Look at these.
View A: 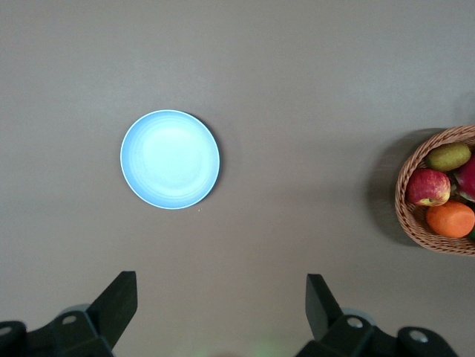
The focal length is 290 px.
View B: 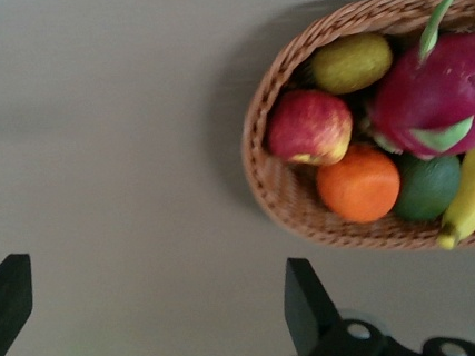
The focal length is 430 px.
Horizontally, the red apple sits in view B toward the right.
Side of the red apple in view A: right.
